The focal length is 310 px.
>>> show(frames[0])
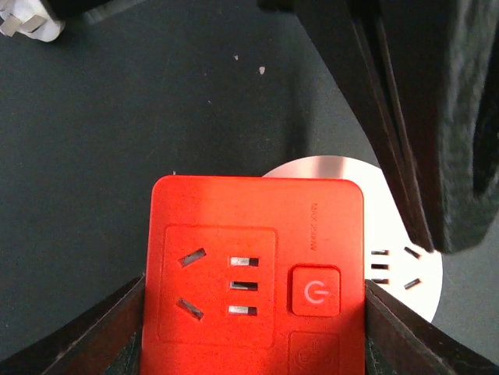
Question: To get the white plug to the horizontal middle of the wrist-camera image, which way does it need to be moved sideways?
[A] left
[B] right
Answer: B

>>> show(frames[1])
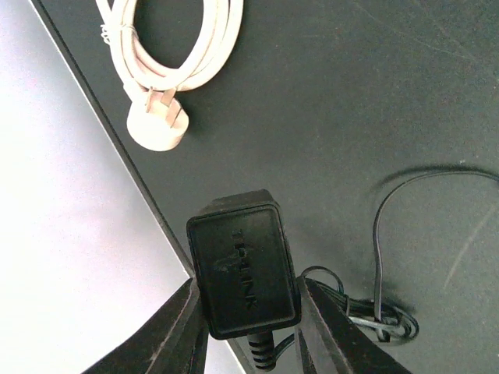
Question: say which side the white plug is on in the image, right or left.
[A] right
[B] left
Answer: B

